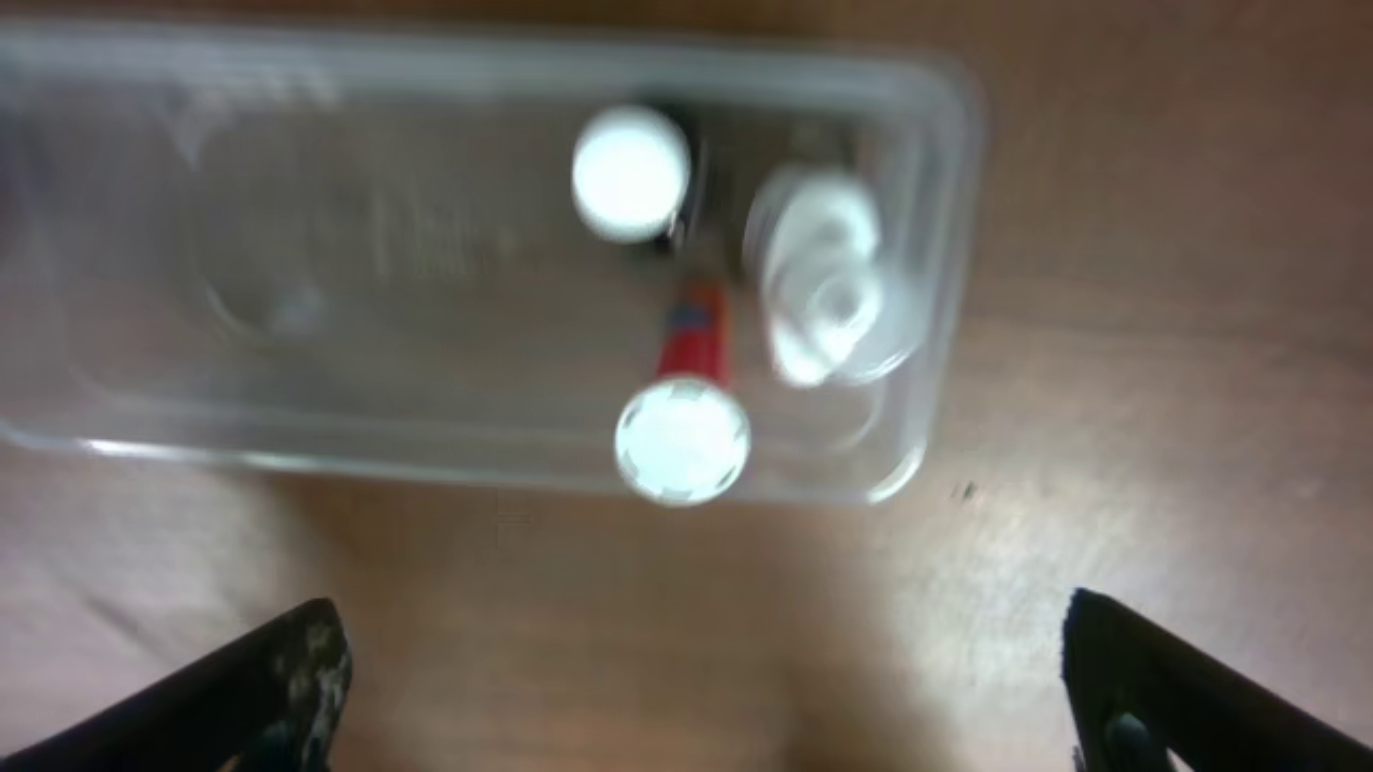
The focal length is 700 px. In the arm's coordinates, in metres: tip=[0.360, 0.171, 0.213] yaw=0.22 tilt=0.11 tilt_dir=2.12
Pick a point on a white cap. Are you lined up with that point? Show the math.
White cap: pixel (683, 440)
Spot straight below the gripper: (694, 415)
Offset right in the picture ≈ -0.003 m
Offset up in the picture ≈ -0.008 m
Picture right, in the arm's axes = (cos(yaw), sin(yaw)) = (cos(0.22), sin(0.22)) = (0.976, 0.218)
Picture up, in the arm's axes = (-sin(yaw), cos(yaw)) = (-0.218, 0.976)
Move = offset right × picture right + offset up × picture up = -0.003 × (0.976, 0.218) + (-0.008) × (-0.218, 0.976) = (-0.001, -0.008) m
Goal = tip + move = (0.360, 0.171) + (-0.001, -0.008) = (0.359, 0.163) m
Length of the move = √((-0.001)² + (-0.008)²) = 0.008 m
Lined up (within 0.02 m)? 0.008 < 0.02, so yes
